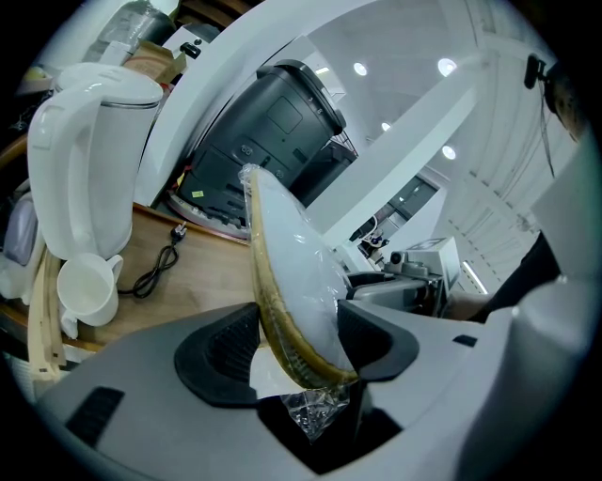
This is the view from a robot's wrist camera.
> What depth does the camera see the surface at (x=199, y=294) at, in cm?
23.3 cm or so.
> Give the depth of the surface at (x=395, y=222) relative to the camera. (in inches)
It's about 183.7 in away.
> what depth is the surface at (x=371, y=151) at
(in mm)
The depth is 673 mm.
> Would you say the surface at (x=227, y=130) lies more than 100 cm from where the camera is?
No.
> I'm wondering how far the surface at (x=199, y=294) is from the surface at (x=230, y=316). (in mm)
Around 245 mm.
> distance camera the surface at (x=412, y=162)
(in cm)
That's 57.7 cm.
